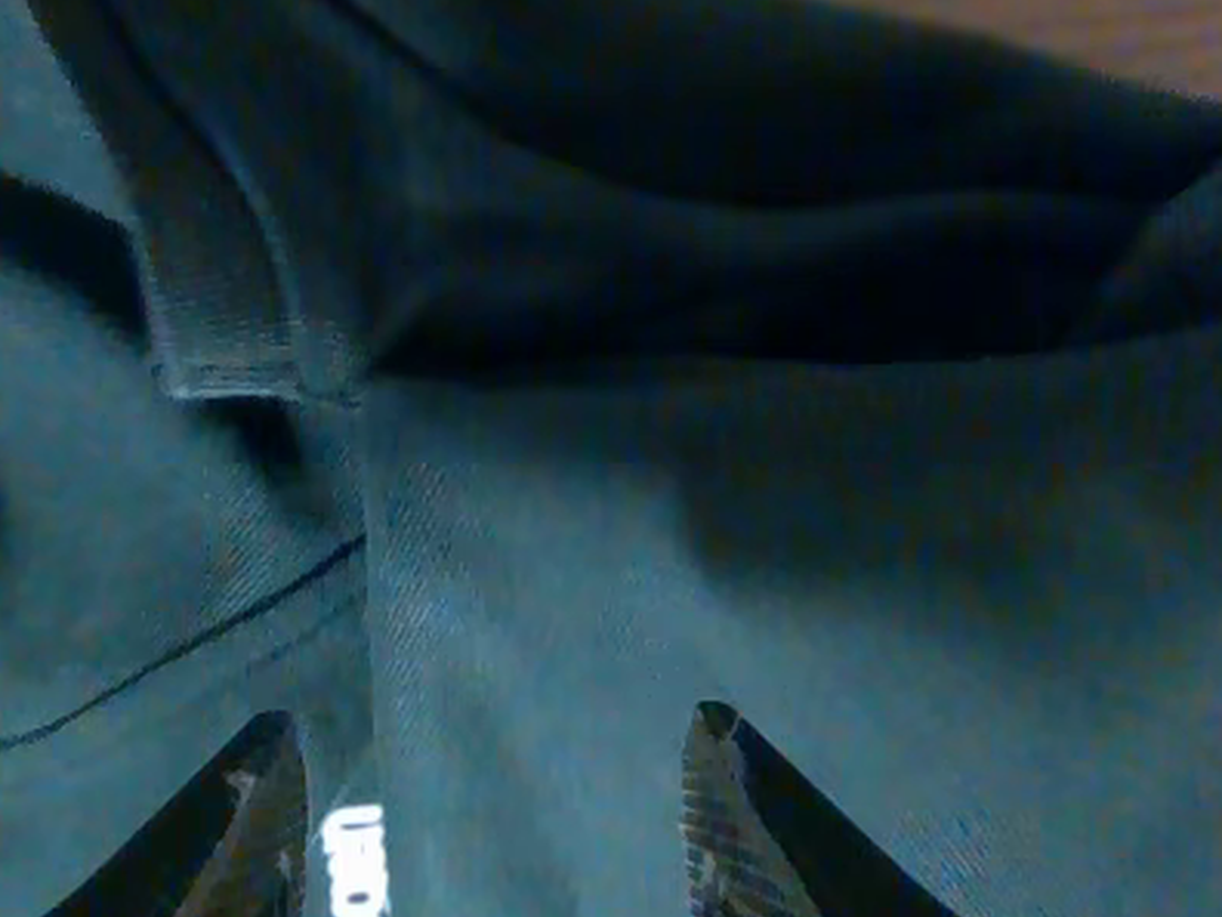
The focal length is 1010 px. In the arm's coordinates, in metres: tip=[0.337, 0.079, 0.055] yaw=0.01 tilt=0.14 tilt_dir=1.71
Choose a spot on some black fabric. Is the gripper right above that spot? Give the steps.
Black fabric: pixel (87, 183)
Spot straight below the gripper: (494, 594)
Error right in the picture ~ -0.051 m
Error up in the picture ~ 0.053 m
Picture right, in the arm's axes = (cos(yaw), sin(yaw)) = (cos(0.01), sin(0.01)) = (1.000, 0.010)
Picture up, in the arm's axes = (-sin(yaw), cos(yaw)) = (-0.010, 1.000)
Move = error right * picture right + error up * picture up = -0.051 * (1.000, 0.010) + 0.053 * (-0.010, 1.000) = (-0.052, 0.052) m
Goal = tip + move = (0.337, 0.079) + (-0.052, 0.052) = (0.285, 0.131) m
Distance to move = sqrt((-0.052)**2 + 0.052**2) = 0.074 m
Lined up (within 0.02 m)? 0.074 >= 0.02, so no
